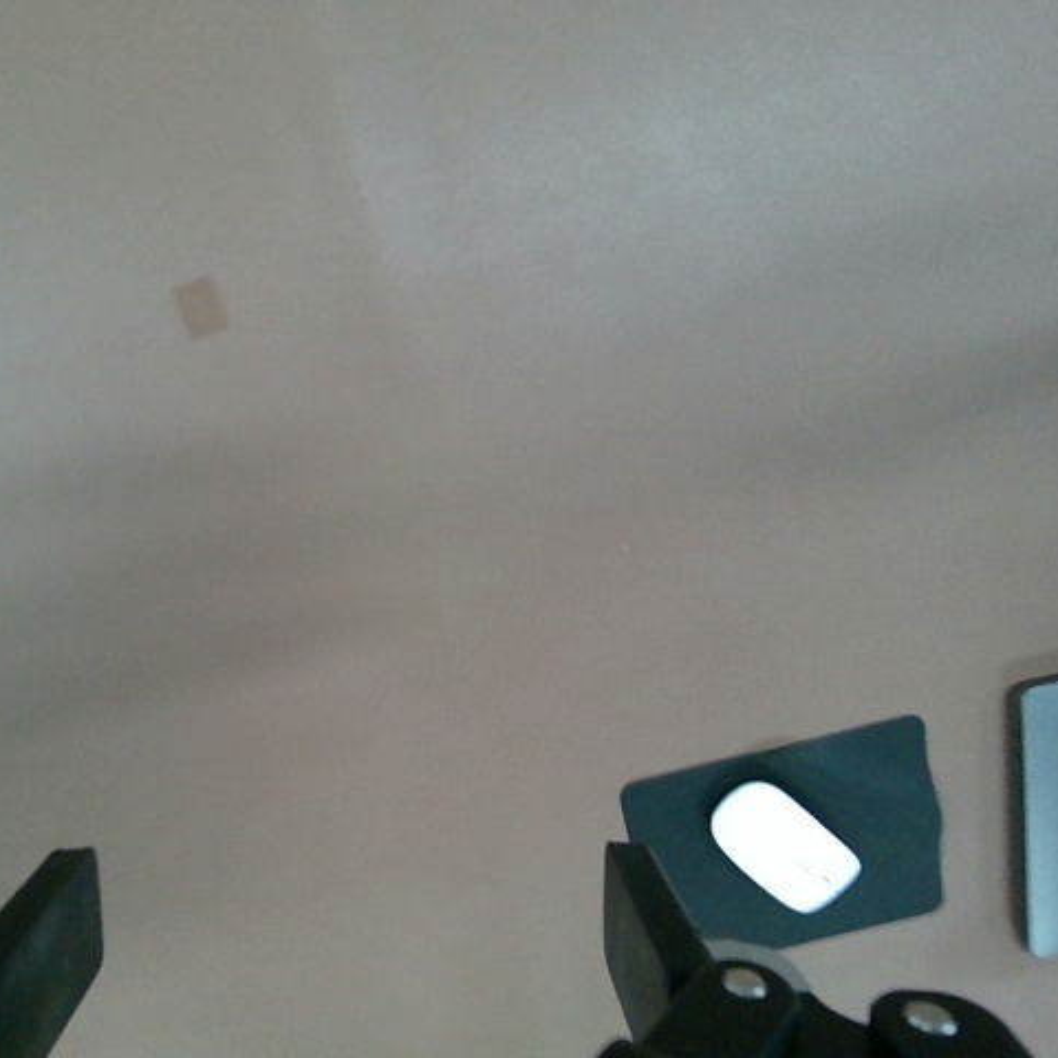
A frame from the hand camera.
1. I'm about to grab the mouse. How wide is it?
My estimate is 5.6cm.
